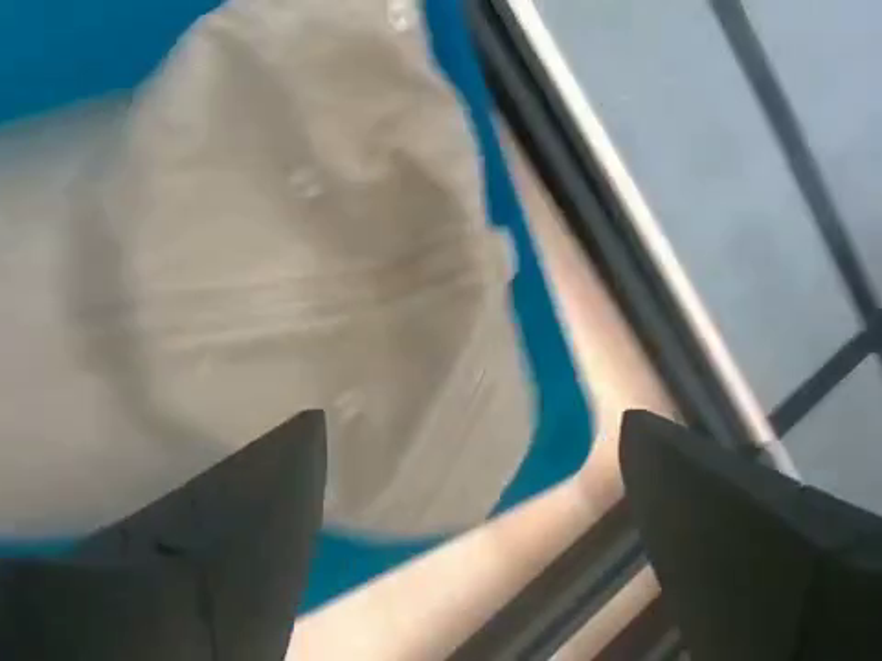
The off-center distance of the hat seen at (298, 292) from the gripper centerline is 4.6 cm left.
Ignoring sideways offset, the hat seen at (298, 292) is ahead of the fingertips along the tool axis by 7.1 cm.
